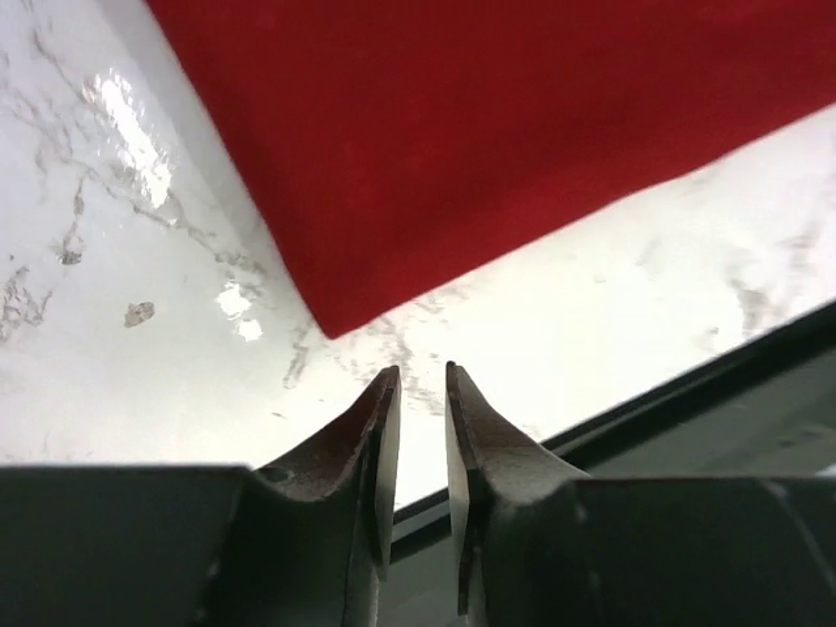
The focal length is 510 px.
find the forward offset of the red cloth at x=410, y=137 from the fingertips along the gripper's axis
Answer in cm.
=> Approximately 5.7 centimetres.
